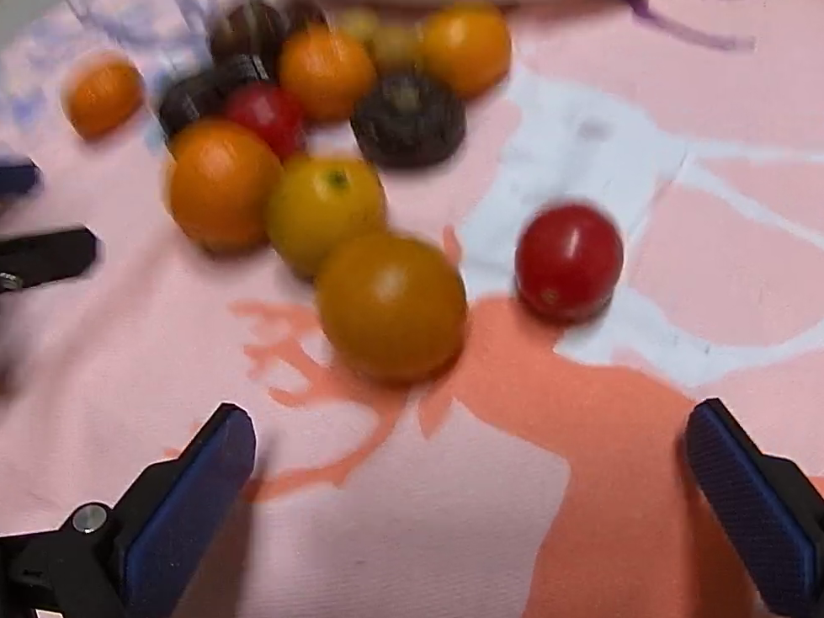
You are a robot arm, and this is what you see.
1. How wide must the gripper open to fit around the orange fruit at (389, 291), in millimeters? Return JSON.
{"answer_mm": 36}
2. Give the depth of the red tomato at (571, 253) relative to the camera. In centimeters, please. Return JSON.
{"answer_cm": 12.6}
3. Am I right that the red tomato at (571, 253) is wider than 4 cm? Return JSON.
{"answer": false}
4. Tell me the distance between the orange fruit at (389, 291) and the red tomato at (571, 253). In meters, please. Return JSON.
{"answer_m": 0.045}
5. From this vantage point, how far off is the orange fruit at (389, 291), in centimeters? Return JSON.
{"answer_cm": 11.5}
